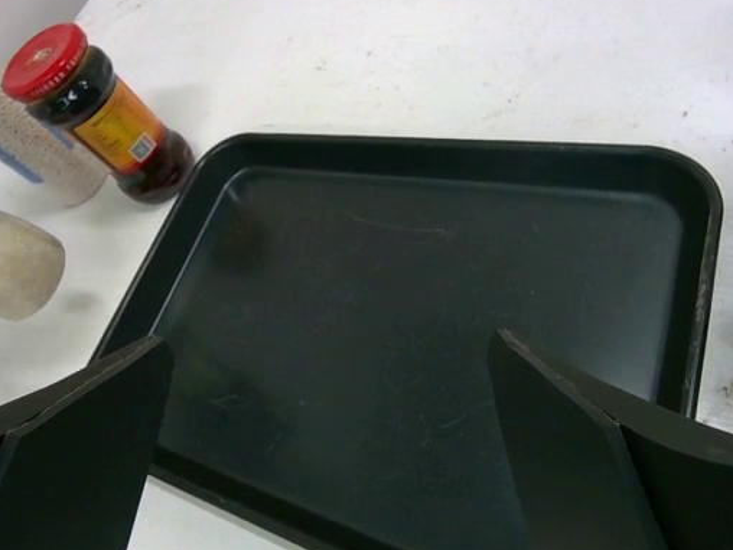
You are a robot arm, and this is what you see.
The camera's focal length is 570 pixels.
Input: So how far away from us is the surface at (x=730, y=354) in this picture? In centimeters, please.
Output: ~25.9 centimeters.
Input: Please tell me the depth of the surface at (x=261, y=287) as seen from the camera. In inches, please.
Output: ~14.8 inches.
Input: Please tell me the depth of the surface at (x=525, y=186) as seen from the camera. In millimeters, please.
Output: ~339 millimeters.
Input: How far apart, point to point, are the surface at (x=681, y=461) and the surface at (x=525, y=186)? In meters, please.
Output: ~0.290 meters.
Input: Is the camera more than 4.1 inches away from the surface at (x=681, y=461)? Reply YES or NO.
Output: NO.
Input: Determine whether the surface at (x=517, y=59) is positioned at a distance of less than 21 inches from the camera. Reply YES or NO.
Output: YES.
